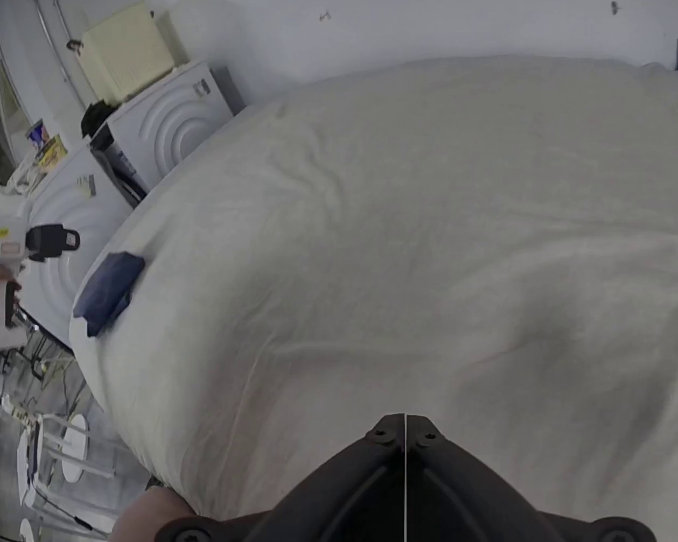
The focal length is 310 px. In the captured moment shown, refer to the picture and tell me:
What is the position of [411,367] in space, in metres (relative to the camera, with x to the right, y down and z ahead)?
(0.053, 0.073, 0.219)

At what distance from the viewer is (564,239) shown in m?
0.225

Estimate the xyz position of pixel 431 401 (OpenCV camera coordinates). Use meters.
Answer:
(0.063, 0.093, 0.196)

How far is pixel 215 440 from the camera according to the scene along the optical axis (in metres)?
0.249

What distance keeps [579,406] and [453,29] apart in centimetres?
108.9

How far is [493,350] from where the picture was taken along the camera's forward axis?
0.654ft

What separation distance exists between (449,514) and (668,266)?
0.285 meters

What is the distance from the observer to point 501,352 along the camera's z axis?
7.70 inches

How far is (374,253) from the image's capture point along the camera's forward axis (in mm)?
308

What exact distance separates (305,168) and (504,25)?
0.815 meters

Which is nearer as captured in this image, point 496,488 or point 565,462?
point 496,488

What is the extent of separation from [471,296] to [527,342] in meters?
0.061

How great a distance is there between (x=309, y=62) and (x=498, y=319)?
1298mm

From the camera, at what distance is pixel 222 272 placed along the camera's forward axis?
40.3 centimetres

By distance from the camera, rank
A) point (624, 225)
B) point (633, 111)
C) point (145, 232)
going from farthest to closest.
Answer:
1. point (145, 232)
2. point (633, 111)
3. point (624, 225)

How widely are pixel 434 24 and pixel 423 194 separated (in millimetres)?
863

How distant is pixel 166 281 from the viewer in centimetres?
46.7

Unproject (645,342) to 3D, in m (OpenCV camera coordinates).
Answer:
(0.221, 0.052, 0.140)

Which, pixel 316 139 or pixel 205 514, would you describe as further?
pixel 316 139

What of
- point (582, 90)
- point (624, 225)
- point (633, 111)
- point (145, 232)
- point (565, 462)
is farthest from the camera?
point (145, 232)

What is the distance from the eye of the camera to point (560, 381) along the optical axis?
0.162 m

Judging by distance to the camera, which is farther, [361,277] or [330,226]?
[330,226]

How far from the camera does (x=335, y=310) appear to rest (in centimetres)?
28.2
